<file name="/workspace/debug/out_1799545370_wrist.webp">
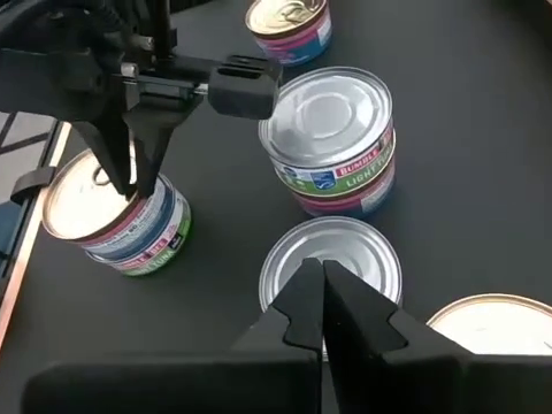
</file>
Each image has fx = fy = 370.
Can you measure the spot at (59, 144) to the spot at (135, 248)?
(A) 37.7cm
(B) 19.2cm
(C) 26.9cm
C
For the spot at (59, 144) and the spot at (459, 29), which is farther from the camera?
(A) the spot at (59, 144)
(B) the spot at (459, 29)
A
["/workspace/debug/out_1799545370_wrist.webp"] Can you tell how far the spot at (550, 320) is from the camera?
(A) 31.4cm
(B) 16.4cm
B
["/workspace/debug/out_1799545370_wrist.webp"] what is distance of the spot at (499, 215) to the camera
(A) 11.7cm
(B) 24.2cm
B
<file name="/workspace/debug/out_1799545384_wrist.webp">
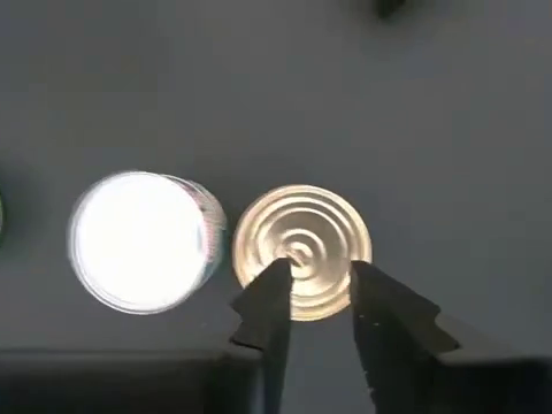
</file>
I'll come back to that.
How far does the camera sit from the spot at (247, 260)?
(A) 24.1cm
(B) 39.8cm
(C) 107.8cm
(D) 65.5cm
A
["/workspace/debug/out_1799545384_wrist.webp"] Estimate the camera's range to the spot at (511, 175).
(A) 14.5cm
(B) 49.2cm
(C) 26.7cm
C
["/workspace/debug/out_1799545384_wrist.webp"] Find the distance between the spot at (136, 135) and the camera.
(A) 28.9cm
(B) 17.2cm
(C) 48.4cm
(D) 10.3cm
A
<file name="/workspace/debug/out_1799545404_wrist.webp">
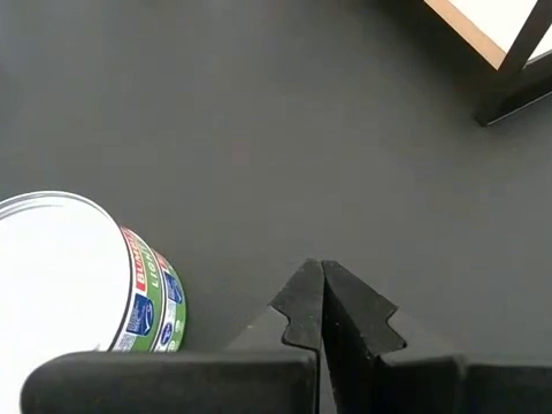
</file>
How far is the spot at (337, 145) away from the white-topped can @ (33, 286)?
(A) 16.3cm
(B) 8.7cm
A
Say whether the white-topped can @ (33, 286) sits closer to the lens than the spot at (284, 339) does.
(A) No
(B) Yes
A
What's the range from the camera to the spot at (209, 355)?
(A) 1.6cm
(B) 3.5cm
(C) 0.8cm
B
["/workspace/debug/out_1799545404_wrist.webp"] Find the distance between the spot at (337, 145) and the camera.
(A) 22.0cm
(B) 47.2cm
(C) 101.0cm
A
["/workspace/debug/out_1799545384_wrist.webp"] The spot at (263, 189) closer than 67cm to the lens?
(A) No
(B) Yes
B
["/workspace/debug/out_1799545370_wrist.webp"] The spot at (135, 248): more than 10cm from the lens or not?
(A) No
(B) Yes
B
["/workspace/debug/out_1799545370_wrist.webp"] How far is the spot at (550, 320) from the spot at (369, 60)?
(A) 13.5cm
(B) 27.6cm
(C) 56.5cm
B
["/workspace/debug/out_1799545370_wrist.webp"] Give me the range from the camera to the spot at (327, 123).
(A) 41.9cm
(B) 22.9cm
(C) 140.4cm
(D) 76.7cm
B
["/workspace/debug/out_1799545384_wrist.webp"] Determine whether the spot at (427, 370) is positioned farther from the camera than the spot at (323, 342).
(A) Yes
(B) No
B
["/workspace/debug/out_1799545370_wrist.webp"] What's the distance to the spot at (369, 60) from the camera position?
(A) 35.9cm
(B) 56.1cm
A
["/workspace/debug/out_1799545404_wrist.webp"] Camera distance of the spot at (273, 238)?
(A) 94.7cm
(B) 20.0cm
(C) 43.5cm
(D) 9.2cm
B
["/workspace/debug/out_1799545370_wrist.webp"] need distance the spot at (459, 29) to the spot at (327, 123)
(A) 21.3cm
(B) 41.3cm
A
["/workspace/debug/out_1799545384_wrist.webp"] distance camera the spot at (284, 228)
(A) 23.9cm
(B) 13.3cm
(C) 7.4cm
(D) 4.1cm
A
